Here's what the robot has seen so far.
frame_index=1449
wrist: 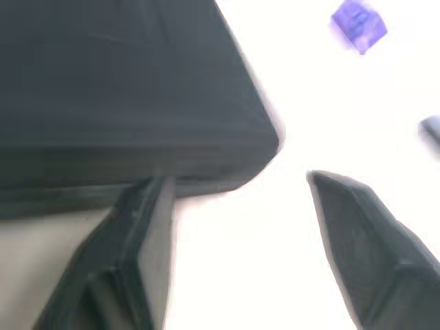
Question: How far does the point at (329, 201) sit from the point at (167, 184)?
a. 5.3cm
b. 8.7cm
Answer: a.

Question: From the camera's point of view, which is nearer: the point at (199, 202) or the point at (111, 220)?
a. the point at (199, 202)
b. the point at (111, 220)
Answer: b.

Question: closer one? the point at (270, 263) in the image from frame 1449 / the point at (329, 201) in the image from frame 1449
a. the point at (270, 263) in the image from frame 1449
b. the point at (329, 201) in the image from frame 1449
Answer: b.

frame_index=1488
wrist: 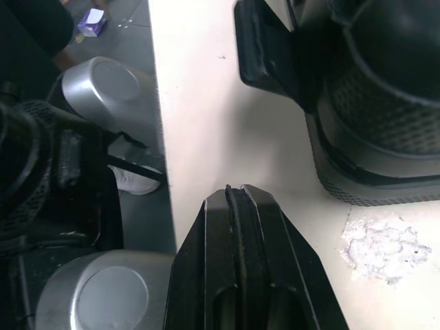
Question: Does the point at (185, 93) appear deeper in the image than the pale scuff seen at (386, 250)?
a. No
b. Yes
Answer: b.

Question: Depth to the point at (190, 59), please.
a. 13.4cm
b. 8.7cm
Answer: a.

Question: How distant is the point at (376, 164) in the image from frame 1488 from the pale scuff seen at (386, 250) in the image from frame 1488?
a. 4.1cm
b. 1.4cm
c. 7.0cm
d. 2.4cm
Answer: a.

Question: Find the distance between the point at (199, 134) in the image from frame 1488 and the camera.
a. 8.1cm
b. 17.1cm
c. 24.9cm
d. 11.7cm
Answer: d.

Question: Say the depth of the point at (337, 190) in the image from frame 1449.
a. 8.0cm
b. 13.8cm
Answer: a.

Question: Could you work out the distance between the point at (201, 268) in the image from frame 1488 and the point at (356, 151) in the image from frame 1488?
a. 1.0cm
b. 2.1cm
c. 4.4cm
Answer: c.

